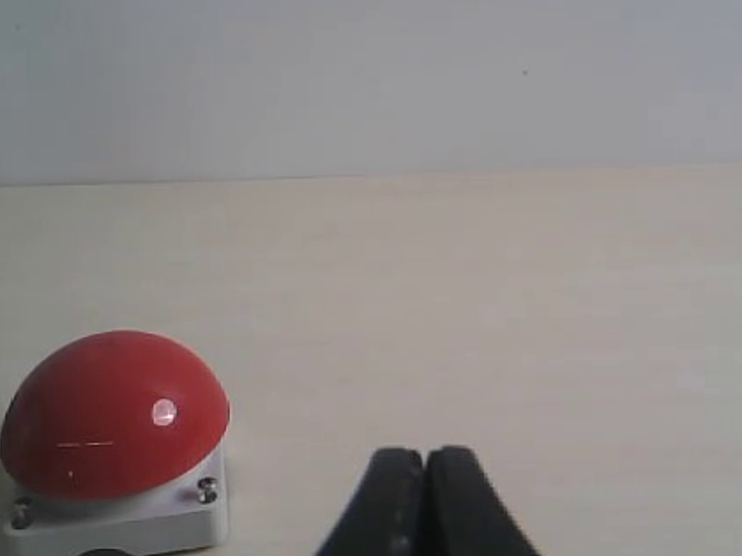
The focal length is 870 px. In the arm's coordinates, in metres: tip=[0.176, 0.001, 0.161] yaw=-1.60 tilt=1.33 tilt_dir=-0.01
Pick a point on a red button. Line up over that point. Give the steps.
Red button: at (115, 410)
Going straight down, the gripper lands: below the picture
Offset right in the picture ≈ -0.123 m
Offset up in the picture ≈ 0.172 m
Picture right, in the arm's axes = (cos(yaw), sin(yaw)) = (cos(-1.60), sin(-1.60)) = (-0.029, -1.000)
Picture up, in the arm's axes = (-sin(yaw), cos(yaw)) = (1.000, -0.029)
Move = offset right × picture right + offset up × picture up = -0.123 × (-0.029, -1.000) + 0.172 × (1.000, -0.029) = (0.176, 0.118) m
Goal = tip + move = (0.176, 0.001) + (0.176, 0.118) = (0.352, 0.119) m
Distance to move = √(0.176² + 0.118²) = 0.212 m
Lined up to begin with (within 0.02 m)? 0.212 ≥ 0.02, so no
